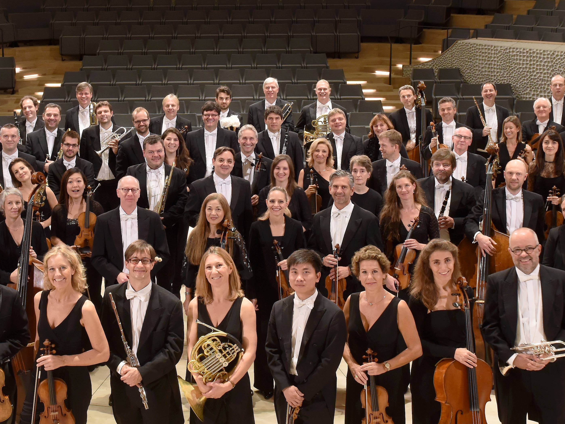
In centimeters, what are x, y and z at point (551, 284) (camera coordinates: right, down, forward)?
(118, 32, 469)

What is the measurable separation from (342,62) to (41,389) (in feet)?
37.8

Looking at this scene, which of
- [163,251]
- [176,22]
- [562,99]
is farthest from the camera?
[176,22]

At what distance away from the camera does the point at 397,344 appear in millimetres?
4524

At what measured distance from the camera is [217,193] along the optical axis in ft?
18.7

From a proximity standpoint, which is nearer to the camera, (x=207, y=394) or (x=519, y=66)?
(x=207, y=394)

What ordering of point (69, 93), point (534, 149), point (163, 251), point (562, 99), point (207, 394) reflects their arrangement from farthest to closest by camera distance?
point (69, 93) → point (562, 99) → point (534, 149) → point (163, 251) → point (207, 394)

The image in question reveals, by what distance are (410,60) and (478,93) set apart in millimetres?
2405

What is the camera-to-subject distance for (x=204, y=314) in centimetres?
454

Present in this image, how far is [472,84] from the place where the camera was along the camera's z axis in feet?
44.9

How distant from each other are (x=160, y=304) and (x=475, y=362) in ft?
4.42

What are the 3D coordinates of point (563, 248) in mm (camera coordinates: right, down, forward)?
(1456, 183, 5498)

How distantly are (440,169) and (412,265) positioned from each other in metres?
0.89

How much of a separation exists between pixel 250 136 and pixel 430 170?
1462mm

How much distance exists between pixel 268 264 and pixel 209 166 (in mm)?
1785

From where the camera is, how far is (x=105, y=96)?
12.3 m

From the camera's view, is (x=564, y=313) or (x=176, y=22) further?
(x=176, y=22)

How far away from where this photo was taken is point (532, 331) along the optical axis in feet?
15.5

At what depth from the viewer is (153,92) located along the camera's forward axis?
12.5 metres

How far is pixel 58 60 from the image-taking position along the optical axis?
50.1ft

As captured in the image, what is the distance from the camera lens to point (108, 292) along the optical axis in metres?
4.93

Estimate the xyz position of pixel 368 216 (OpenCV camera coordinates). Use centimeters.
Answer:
(46, 2, 556)
